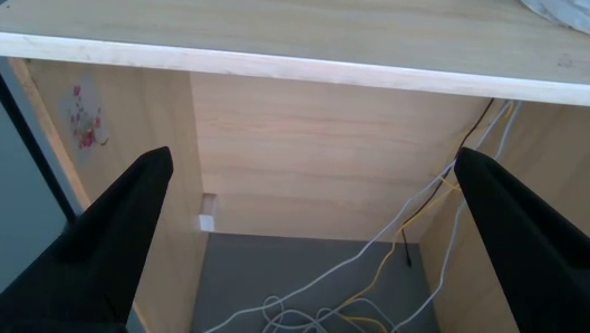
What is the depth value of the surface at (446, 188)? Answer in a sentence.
The surface at (446, 188) sits about 105.6 centimetres away.
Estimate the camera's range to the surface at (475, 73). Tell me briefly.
Estimated at 27.6 centimetres.
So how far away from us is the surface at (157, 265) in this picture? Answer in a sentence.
It's about 66.7 centimetres away.
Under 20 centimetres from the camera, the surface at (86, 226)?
yep
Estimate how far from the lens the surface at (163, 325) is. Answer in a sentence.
It's about 73.2 centimetres away.
